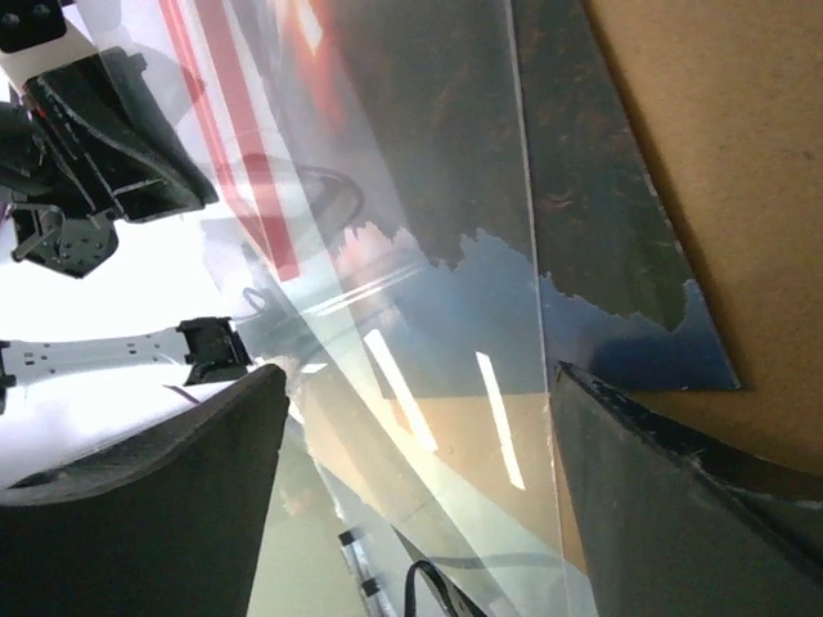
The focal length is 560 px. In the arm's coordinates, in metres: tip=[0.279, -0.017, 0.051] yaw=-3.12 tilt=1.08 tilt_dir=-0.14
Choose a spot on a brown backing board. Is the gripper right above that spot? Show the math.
Brown backing board: pixel (791, 97)
Spot straight below the gripper: (537, 325)
Gap right in the picture ≈ 0.045 m
Gap up in the picture ≈ 0.084 m
Picture right, in the arm's axes = (cos(yaw), sin(yaw)) = (cos(-3.12), sin(-3.12)) = (-1.000, -0.022)
Picture up, in the arm's axes = (-sin(yaw), cos(yaw)) = (0.022, -1.000)
Move = gap right * picture right + gap up * picture up = 0.045 * (-1.000, -0.022) + 0.084 * (0.022, -1.000) = (-0.043, -0.085) m
New position = tip + move = (0.279, -0.017) + (-0.043, -0.085) = (0.236, -0.102) m
Length of the move = sqrt((-0.043)^2 + (-0.085)^2) = 0.095 m
Lined up (within 0.02 m)? 0.095 >= 0.02, so no
